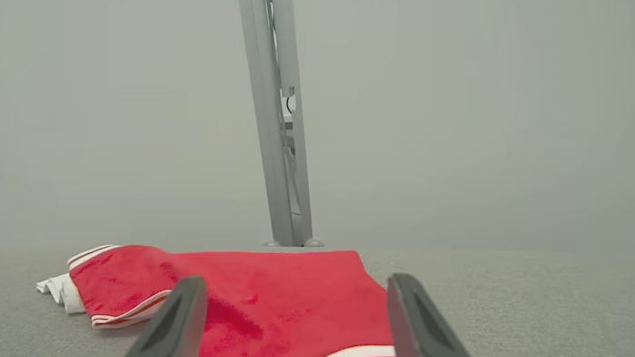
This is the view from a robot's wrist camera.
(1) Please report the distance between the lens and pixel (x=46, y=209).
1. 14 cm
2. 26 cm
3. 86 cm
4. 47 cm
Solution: 3
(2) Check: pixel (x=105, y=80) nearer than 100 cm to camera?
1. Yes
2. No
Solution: 1
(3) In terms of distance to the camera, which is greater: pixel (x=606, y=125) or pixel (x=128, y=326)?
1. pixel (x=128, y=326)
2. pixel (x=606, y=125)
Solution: 2
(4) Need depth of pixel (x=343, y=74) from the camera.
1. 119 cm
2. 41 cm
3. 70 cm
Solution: 3
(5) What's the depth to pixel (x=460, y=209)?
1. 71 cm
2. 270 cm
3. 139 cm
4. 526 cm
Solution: 1
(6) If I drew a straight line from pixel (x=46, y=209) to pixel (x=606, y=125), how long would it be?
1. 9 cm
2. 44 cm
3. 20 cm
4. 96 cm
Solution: 4
